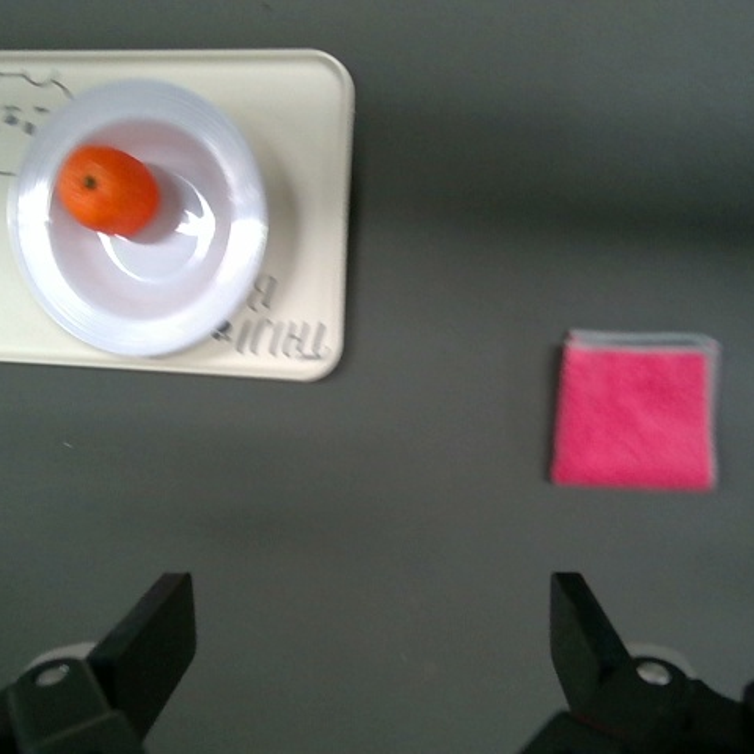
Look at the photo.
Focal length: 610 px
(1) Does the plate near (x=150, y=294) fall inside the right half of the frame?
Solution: No.
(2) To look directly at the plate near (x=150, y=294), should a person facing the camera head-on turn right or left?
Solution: Right.
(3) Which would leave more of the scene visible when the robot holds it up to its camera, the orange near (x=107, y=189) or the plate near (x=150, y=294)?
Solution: The orange.
